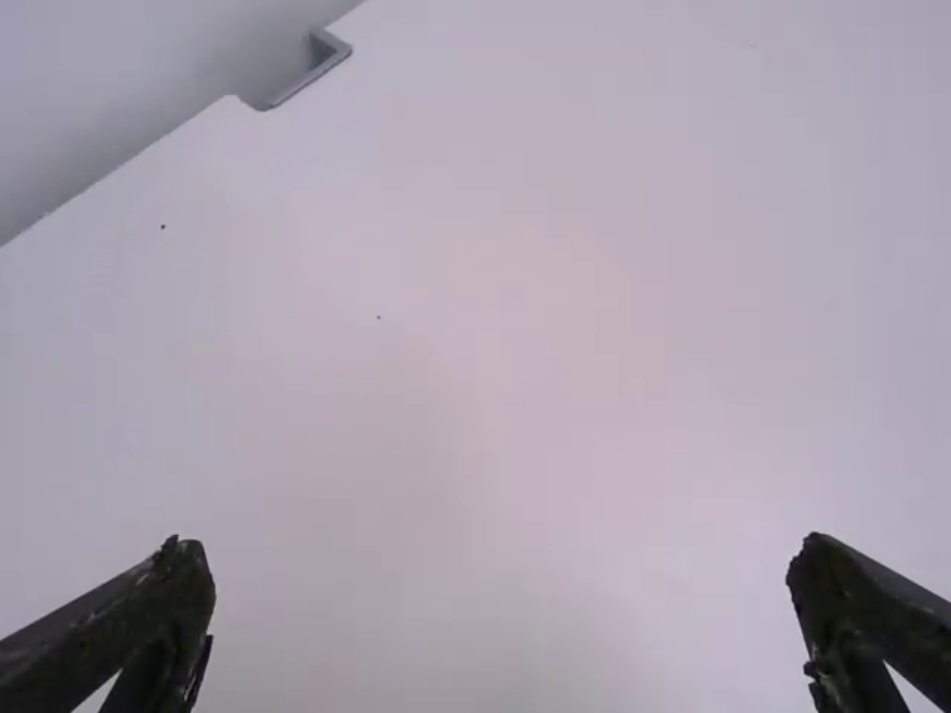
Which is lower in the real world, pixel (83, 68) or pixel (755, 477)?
pixel (755, 477)

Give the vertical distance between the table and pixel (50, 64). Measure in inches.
roughly 1.6 inches

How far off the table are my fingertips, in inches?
roughly 4.2 inches

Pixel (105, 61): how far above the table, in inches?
roughly 1.2 inches

